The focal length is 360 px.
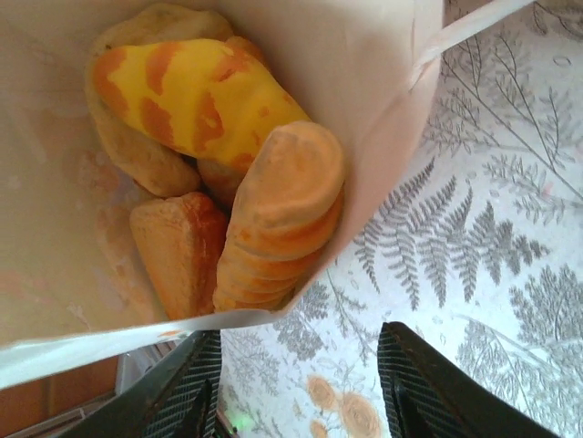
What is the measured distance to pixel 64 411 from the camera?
2.070 feet

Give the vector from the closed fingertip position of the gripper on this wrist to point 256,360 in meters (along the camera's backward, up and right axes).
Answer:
(-0.278, -0.114, -0.041)

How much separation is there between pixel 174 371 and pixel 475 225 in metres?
0.196

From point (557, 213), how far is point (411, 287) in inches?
3.78

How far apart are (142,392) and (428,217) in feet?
0.680

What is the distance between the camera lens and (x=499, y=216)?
0.200 m

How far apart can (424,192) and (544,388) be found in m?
0.127

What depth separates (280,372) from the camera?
0.349 m

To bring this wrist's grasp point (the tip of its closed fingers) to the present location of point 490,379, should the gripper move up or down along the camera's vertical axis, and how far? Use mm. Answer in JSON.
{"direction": "down", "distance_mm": 62}

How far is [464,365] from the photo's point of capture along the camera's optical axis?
22.0cm

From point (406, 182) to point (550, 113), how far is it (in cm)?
8.6

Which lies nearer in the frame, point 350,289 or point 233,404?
point 350,289

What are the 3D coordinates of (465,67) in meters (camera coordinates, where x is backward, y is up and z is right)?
(-0.207, 0.091, 0.102)

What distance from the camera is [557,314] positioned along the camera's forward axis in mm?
184

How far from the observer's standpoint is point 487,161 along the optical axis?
0.203m

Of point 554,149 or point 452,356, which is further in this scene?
point 452,356

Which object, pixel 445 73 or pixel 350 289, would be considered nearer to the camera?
pixel 445 73

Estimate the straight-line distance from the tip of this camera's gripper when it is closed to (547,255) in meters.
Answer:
0.160

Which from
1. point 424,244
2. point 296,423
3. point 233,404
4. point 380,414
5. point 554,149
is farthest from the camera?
point 233,404

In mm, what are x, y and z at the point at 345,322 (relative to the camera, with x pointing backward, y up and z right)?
(-286, -81, 42)

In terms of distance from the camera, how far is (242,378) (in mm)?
395

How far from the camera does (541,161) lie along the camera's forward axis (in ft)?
0.605

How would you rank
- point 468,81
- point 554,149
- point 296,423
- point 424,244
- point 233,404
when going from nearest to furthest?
point 554,149
point 468,81
point 424,244
point 296,423
point 233,404

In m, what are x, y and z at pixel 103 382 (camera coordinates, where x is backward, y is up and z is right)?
(-0.675, -0.308, -0.364)

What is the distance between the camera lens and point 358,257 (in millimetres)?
272

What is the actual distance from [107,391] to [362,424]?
23.85 inches

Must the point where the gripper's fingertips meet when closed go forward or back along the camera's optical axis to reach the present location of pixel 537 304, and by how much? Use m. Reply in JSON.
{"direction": "forward", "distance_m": 0.094}
